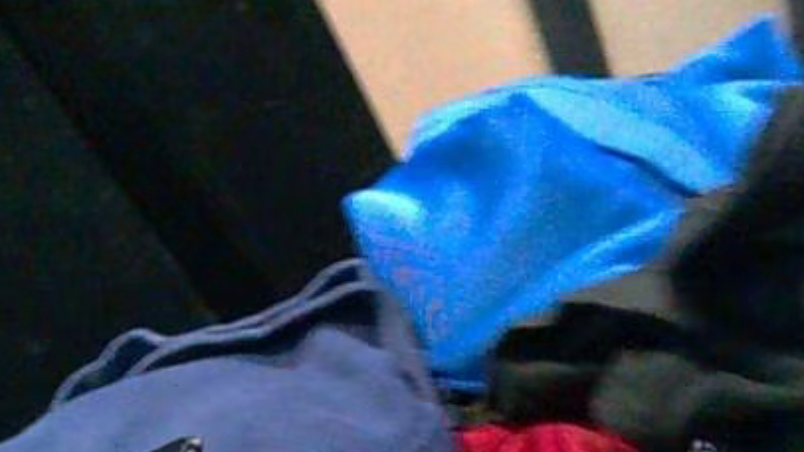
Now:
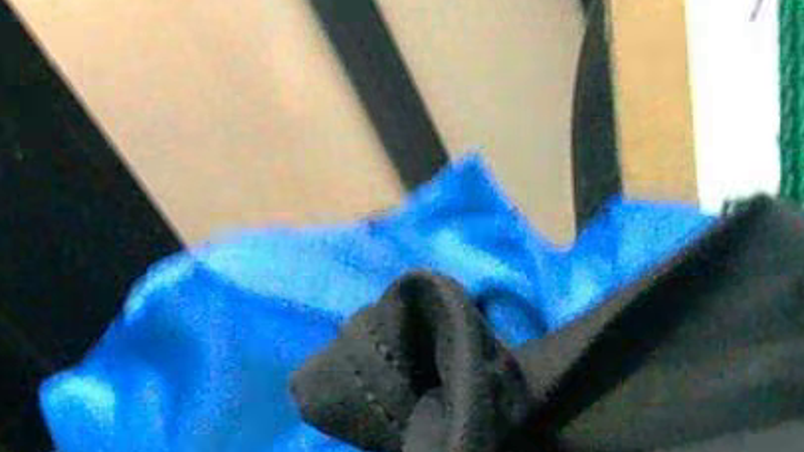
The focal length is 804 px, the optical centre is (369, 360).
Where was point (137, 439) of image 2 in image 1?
[441, 238]
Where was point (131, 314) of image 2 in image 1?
[437, 132]
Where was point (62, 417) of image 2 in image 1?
[367, 220]
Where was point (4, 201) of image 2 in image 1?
[223, 50]
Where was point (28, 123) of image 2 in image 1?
out of view
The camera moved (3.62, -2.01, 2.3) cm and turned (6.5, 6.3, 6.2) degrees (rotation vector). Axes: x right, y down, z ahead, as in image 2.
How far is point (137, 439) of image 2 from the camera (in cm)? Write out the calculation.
Match in image 1: (441, 238)
Lens distortion: small
Corrected for the turn = (441, 238) rotated by (-6.5, -6.3, -6.2) degrees = (344, 328)
Parallax in x = 344 - 137 = 207 px
Pixels from centre = 344 - 369 = -25 px
Depth = (focal length × move right - pixels from centre × move ahead) / parallax = (804 × 3.62 - (-25) × 2.3) / 207 = (2910.48 - (-57.5)) / 207 = 2967.98 / 207 = 14.3 cm
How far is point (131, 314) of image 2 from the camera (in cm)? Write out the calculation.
Match in image 1: (437, 132)
Lens distortion: small
Corrected for the turn = (437, 132) rotated by (-6.5, -6.3, -6.2) degrees = (328, 227)
Parallax in x = 328 - 131 = 197 px
Pixels from centre = 328 - 369 = -41 px
Depth = (focal length × move right - pixels from centre × move ahead) / parallax = (804 × 3.62 - (-41) × 2.3) / 197 = (2910.48 - (-94.3)) / 197 = 3004.78 / 197 = 15.3 cm
